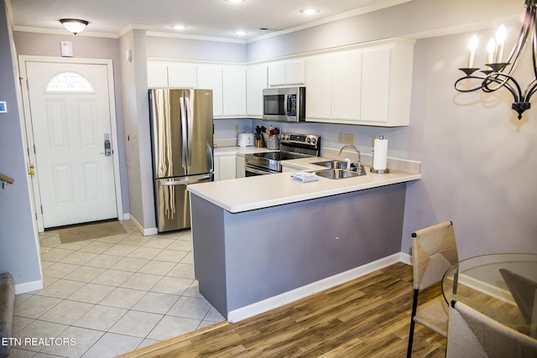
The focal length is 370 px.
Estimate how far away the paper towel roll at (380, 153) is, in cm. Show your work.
Edges: (381, 139), (380, 170)
Actual size ≈ 30.0 cm
Apparent size = √((381 − 380)² + (170 − 139)²) = 31 px
Depth = focal length × actual size ÷ apparent size = 370 × 30.0 ÷ 31 = 358.1 cm
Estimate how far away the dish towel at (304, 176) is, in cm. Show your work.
Edges: (290, 176), (319, 178)
Actual size ≈ 24.4 cm
Apparent size = √((319 − 290)² + (178 − 176)²) = 29 px
Depth = focal length × actual size ÷ apparent size = 370 × 24.4 ÷ 29 = 311.3 cm
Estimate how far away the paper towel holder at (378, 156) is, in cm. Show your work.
Edges: (380, 135), (380, 173)
Actual size ≈ 36.5 cm
Apparent size = 173 − 135 = 38 px
Depth = focal length × actual size ÷ apparent size = 370 × 36.5 ÷ 38 = 355.4 cm
